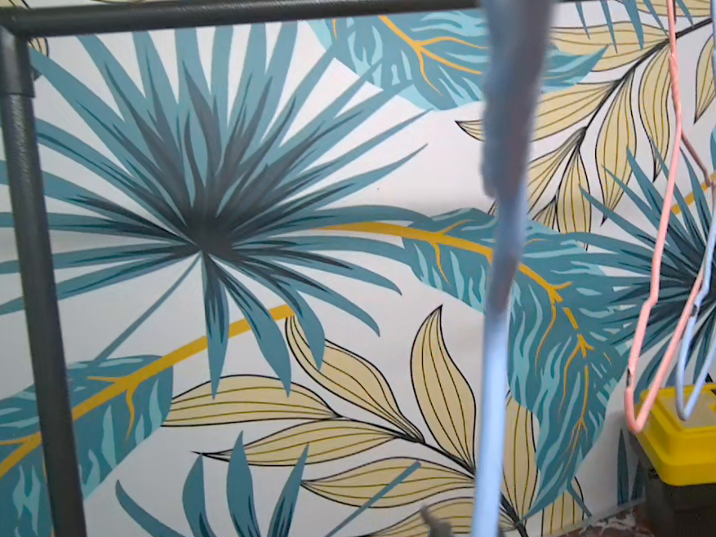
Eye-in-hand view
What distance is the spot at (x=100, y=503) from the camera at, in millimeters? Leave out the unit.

696

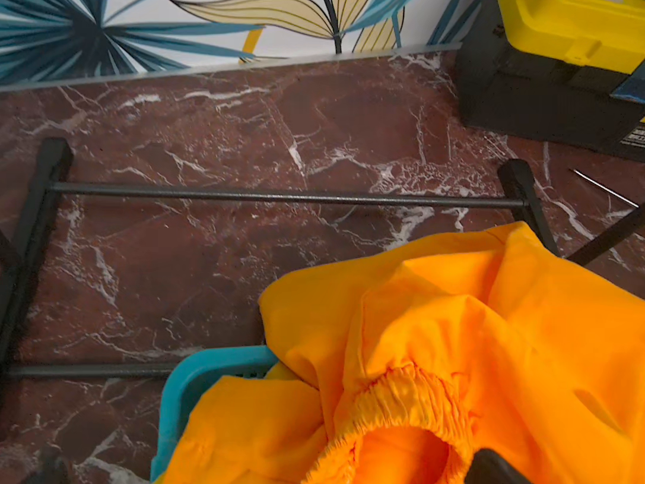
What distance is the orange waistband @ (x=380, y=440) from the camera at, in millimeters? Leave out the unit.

233

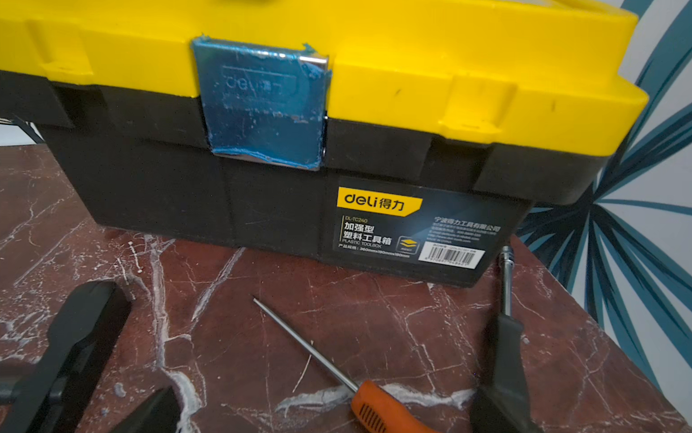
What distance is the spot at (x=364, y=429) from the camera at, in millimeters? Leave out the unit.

173

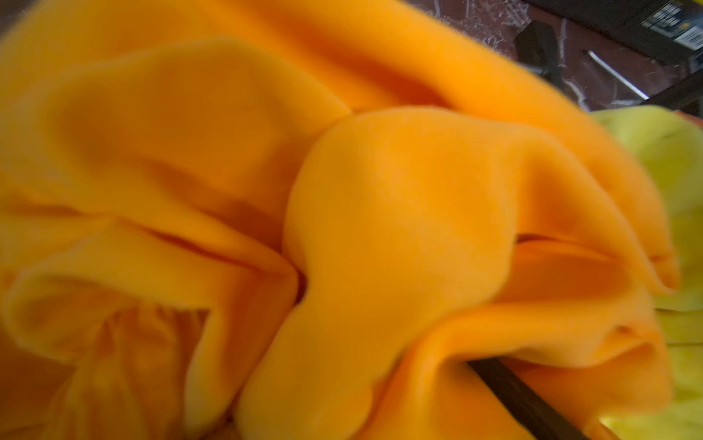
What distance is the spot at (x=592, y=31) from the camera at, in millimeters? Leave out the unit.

345

